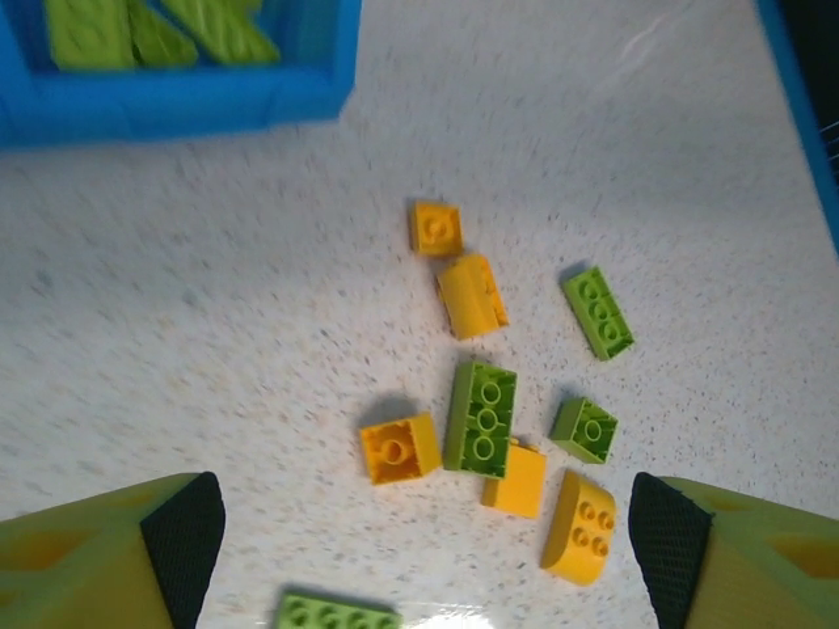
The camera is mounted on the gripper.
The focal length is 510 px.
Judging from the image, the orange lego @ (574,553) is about 58 mm long.
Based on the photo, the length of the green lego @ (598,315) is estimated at 62 mm.
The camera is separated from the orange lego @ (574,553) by 306 mm.
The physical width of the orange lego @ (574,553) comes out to 37 mm.
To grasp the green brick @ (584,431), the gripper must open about 39 mm.
